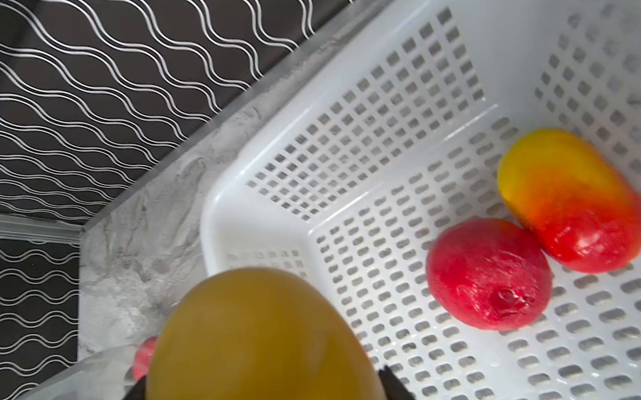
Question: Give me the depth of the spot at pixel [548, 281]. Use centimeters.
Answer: 18.1 cm

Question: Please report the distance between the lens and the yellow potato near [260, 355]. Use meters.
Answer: 0.066 m

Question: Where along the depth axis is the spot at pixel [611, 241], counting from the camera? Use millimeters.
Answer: 176 mm

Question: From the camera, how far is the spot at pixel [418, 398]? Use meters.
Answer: 0.237 m

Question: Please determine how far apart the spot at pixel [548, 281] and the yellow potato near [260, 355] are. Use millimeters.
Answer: 172 mm

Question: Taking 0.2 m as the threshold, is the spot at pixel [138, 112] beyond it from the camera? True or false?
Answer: true

